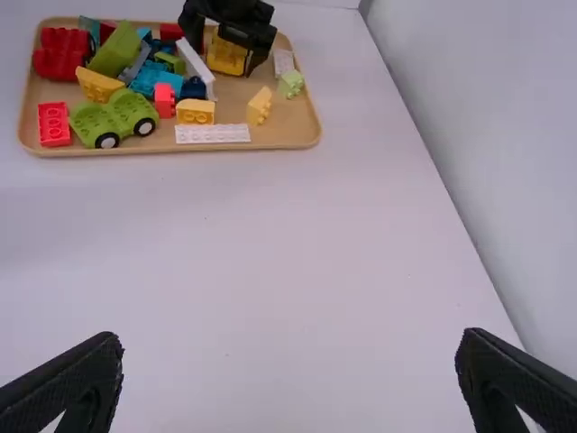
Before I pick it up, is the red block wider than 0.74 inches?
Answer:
yes
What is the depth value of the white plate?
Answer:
roughly 18.3 inches
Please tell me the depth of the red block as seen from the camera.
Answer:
roughly 16.6 inches
